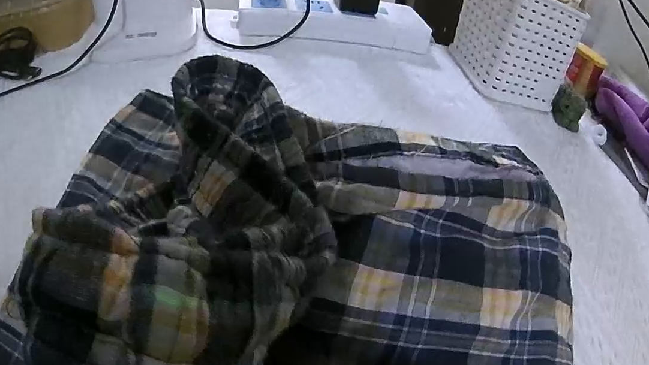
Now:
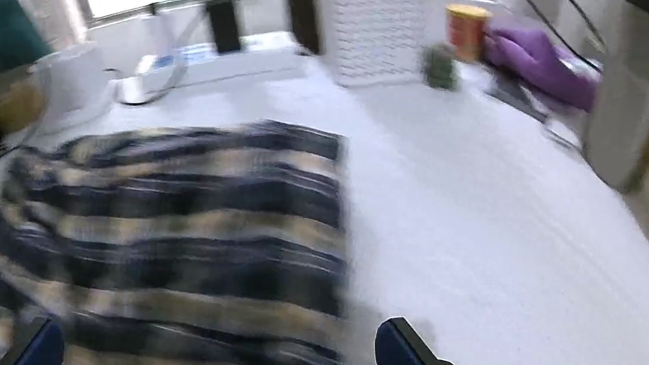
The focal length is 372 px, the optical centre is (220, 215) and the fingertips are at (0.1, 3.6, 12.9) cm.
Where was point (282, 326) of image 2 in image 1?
out of view
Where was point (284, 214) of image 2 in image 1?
[556, 299]
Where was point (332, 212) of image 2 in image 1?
[569, 291]
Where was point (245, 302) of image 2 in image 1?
out of view
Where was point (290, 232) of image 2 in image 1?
[558, 322]
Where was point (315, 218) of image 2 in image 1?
[566, 301]
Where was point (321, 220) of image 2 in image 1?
[568, 303]
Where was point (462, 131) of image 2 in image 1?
[589, 185]
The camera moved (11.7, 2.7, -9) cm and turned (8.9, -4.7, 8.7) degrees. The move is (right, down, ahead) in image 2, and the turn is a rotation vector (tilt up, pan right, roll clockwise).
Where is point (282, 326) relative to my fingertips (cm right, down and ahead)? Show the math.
Same point in image 1: out of view, so can't triangulate
Estimated depth ≈ 15.2 cm
Right of the camera ≈ 2.6 cm
Down from the camera ≈ 4.7 cm
From the fingertips = (right, down, depth) - fingertips = (2.6, 4.7, 15.2) - (0.1, 3.6, 12.9) = (2.5, 1.1, 2.3) cm
Between the fingers? no
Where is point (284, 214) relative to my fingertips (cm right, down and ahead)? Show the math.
Same point in image 1: (556, 299)
Lens distortion: too large to triangulate
Estimated depth ≈ 18.7 cm
Right of the camera = (x - centre x) · depth / focal length = (284 - 220) · 18.7 / 372 = 3.2 cm
Down from the camera = (y - centre y) · depth / focal length = (214 - 215) · 18.7 / 372 = -0.1 cm
From the fingertips = (right, down, depth) - fingertips = (3.2, -0.1, 18.7) - (0.1, 3.6, 12.9) = (3.1, -3.7, 5.8) cm
Between the fingers? no
